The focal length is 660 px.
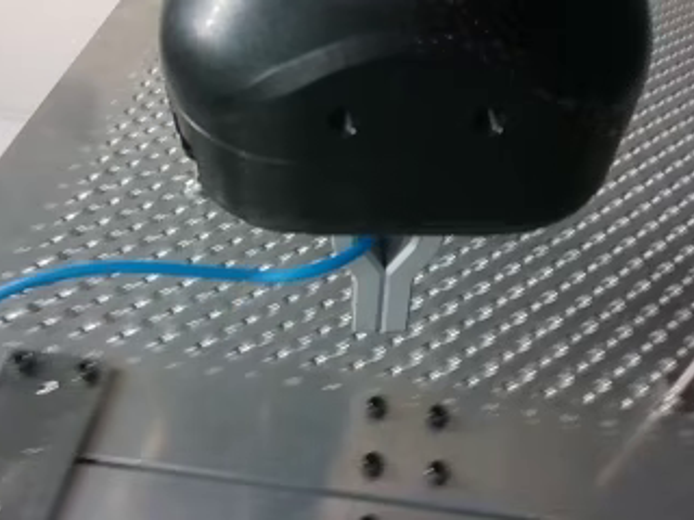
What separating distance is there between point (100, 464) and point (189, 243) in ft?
0.480

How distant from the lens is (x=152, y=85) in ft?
1.678

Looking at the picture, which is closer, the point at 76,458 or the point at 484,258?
the point at 76,458

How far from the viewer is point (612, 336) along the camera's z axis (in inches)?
14.83

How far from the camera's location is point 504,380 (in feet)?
1.129

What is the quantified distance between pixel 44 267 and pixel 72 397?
3.69 inches

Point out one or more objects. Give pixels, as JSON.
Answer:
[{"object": "blue cable", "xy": [135, 267]}]

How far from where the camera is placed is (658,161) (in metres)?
0.513

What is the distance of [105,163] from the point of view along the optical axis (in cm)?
43.4

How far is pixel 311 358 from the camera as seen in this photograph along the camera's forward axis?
340 millimetres

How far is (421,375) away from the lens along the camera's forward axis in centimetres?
34.0

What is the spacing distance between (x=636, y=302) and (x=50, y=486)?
33.0 cm

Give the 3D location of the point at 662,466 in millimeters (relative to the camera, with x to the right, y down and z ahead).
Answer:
(151, 99, 318)

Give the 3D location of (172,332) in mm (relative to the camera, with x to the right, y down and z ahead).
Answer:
(-91, 38, 340)

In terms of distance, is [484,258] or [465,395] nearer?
[465,395]

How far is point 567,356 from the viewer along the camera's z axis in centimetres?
36.2

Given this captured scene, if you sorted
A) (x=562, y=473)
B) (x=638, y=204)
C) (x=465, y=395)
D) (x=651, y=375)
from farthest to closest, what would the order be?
(x=638, y=204)
(x=651, y=375)
(x=465, y=395)
(x=562, y=473)

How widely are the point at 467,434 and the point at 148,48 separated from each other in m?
0.415
